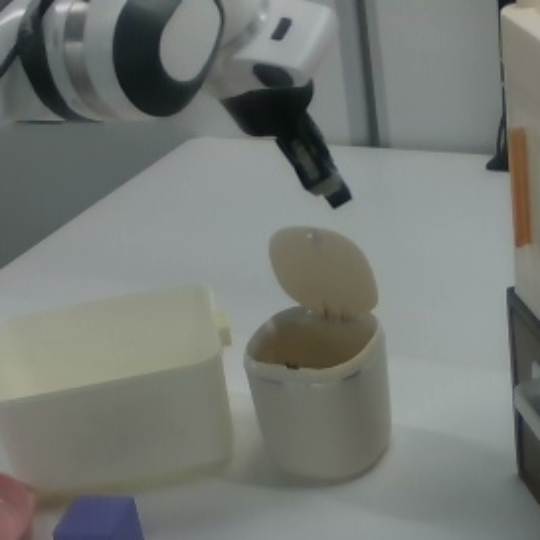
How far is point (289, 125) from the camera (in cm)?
99.4
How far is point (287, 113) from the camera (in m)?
0.986
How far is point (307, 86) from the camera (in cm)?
99.3
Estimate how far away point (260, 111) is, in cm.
97.8
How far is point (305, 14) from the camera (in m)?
0.920
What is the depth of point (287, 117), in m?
0.988
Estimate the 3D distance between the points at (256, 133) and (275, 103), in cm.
3.6
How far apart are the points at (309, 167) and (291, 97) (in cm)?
6.0
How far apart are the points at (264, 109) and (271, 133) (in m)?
0.026
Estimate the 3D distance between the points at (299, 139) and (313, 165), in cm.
2.4
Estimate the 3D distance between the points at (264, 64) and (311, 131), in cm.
12.2
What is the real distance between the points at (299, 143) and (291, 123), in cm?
2.1
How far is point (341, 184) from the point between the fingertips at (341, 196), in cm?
2.1
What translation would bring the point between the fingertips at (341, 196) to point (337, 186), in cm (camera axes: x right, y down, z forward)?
-0.4, -0.4, -2.9
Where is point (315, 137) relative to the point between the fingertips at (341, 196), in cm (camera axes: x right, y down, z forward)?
-2.2, -3.7, -8.1
